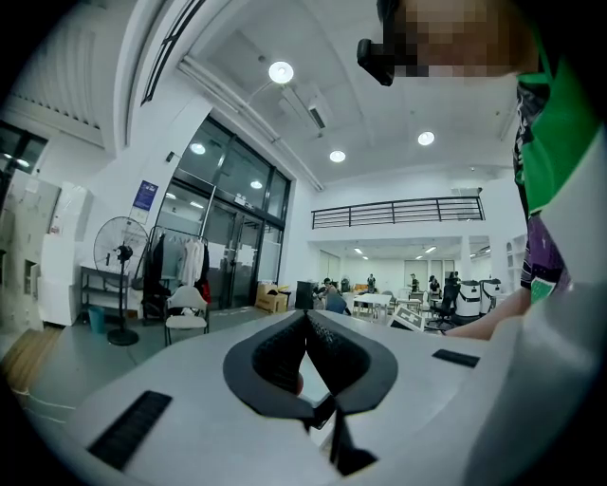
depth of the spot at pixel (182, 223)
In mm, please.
2553 mm.
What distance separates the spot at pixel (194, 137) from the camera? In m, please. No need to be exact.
Its depth is about 2.59 m.
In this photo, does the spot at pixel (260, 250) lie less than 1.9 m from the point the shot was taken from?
no
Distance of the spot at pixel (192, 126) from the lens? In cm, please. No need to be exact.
Looks like 221 cm.
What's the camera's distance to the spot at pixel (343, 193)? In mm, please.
The camera is 6551 mm from the spot at pixel (343, 193).
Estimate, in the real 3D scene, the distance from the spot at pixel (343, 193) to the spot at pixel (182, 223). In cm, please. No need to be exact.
About 635 cm, straight-line.
